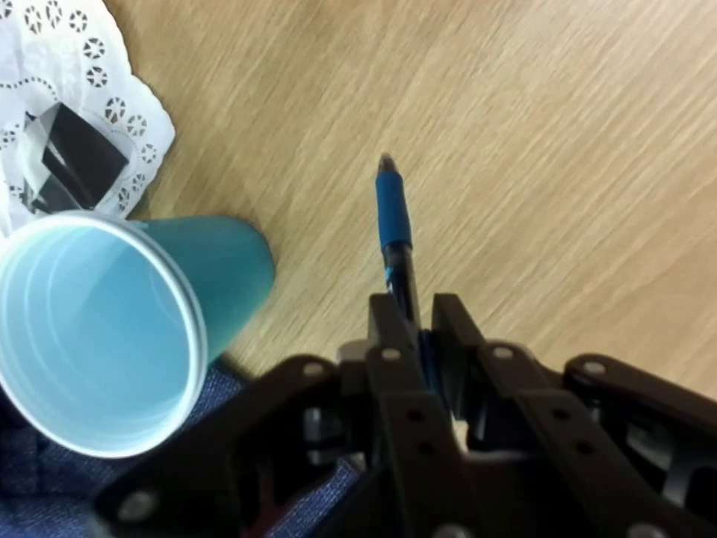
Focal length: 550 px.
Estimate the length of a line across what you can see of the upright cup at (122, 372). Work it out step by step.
Real size ≈ 9.2 cm
Opposite edges: (119, 458), (129, 222)
Apparent size = √((129 - 119)² + (458 - 222)²) = 236 px
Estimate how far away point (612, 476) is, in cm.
8.1
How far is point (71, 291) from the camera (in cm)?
25.4
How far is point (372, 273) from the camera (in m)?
0.300
